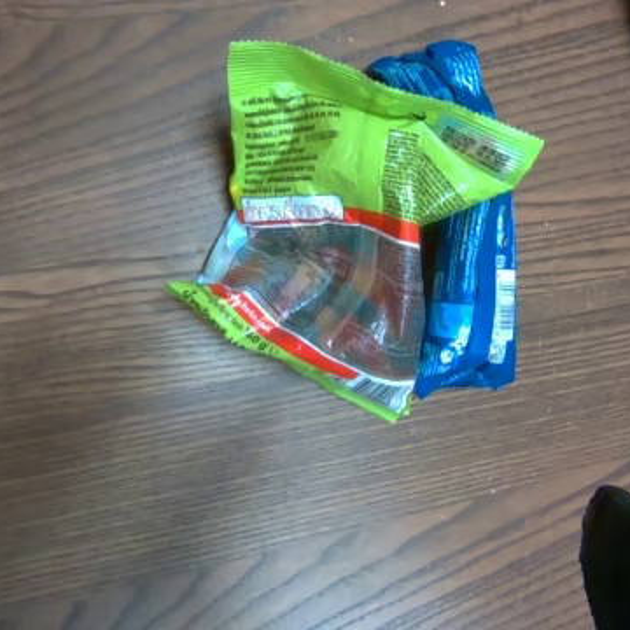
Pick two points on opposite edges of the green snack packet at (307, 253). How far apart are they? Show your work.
Physical size ≈ 12.8 cm
Edge pixels: (259, 351), (390, 88)
Size in the image = √((390 - 259)² + (351 - 88)²) = 294 px
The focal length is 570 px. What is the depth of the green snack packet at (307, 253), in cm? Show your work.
Distance = focal length × physical size / size in the image = 570 × 12.8 / 294 = 24.8 cm
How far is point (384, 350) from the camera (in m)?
0.27
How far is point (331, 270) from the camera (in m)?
0.28
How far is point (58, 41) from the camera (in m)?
0.28
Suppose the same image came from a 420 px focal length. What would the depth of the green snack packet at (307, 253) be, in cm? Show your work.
Distance = focal length × physical size / size in the image = 420 × 12.8 / 294 = 18.3 cm
